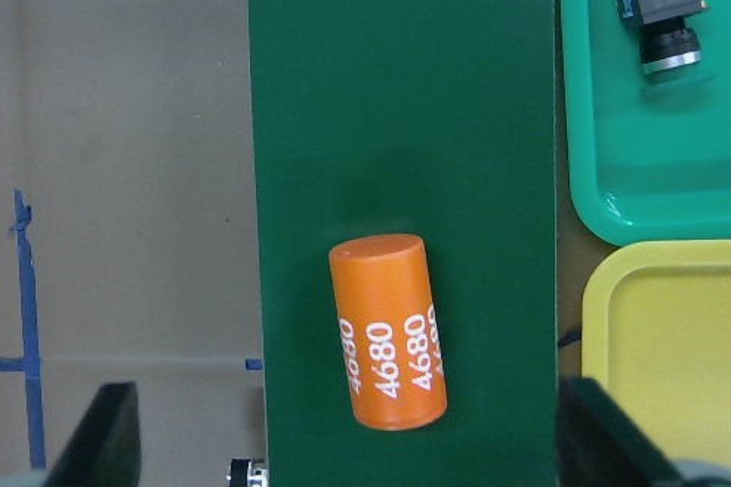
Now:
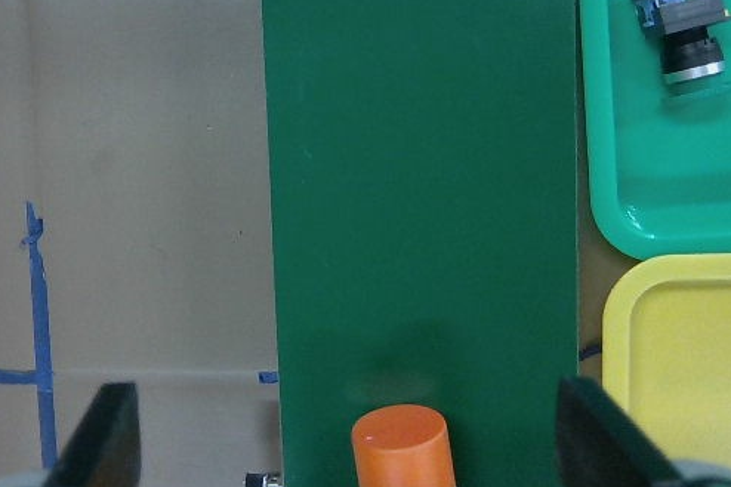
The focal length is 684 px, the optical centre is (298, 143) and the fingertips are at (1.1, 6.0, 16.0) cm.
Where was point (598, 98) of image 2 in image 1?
[577, 86]
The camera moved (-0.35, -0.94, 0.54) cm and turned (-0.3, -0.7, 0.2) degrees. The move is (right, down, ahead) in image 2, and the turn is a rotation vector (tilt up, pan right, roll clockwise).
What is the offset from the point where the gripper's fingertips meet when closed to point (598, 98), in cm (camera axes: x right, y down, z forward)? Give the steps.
In image 1: (577, 86)
Lens distortion: small
Without the rotation = (577, 86) rotated by (0.3, 0.7, -0.2) degrees = (587, 81)
Parallax in y = 81 - 98 = -17 px
Pixels from centre = 81 - 143 = -62 px
Depth = (focal length · move down - pixels from centre · move ahead) / parallax = (684 · (-0.94) - (-62) · 0.54) / (-17) = (-642.96 - (-33.48)) / (-17) = -609.48 / (-17) = 35.9 cm
Right of the camera = (x - centre x) · depth / focal length = (598 - 298) · 35.9 / 684 = 15.7 cm
Down from the camera = (y - centre y) · depth / focal length = (98 - 143) · 35.9 / 684 = -2.4 cm
Offset = (right, down, depth) - fingertips = (15.7, -2.4, 35.9) - (1.1, 6.0, 16.0) = (14.6, -8.4, 19.9) cm
Would the fingertips close on that exact spot? no
